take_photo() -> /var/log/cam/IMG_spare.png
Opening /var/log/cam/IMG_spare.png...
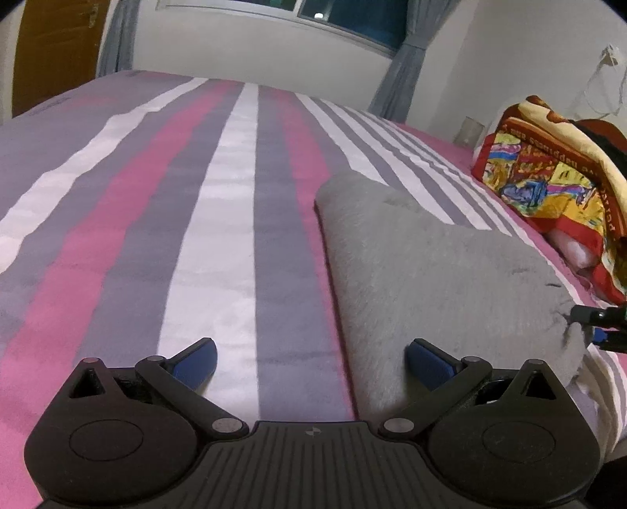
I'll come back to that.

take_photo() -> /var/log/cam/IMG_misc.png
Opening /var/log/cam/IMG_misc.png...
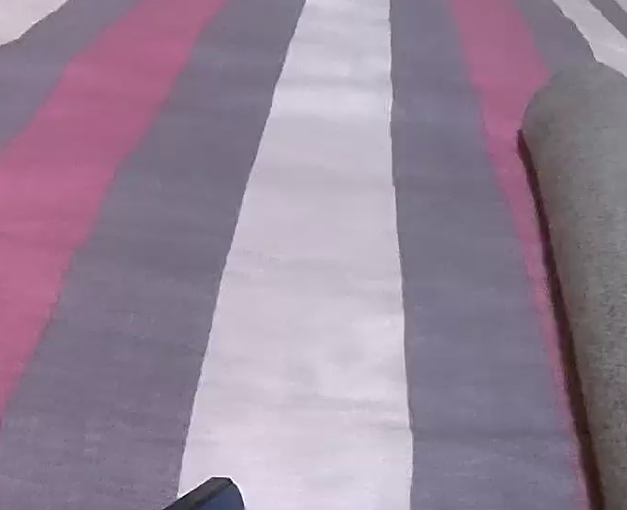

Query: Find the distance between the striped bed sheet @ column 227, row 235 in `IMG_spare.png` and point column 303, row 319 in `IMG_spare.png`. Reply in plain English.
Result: Somewhere around 0.089 m.
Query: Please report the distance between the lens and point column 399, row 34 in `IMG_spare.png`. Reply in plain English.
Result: About 1.501 m.
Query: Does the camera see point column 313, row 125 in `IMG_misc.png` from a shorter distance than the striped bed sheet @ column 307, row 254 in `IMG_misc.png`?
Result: nope
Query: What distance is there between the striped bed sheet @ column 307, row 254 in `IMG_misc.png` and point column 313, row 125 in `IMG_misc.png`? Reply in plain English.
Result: Estimated: 0.083 m.
